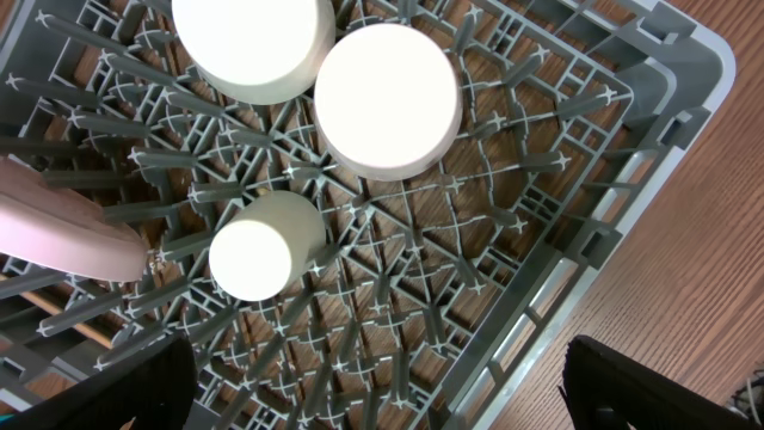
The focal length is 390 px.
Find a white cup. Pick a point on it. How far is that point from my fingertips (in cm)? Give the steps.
Where the fingertips would meet: pixel (377, 355), depth ≈ 9.5 cm
White cup: pixel (266, 244), depth ≈ 25.7 cm
Ahead = object depth − fingertip depth = 25.7 − 9.5 = 16.2 cm
Right of the fingertips ≈ -7.4 cm
Down from the fingertips ≈ -1.4 cm
Straight-line distance = √(ahead² + right² + down²) = √(16.2² + (-7.4)² + (-1.4)²) = 17.9 cm
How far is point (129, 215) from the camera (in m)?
0.310
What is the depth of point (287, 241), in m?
0.260
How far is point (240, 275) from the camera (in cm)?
26.0
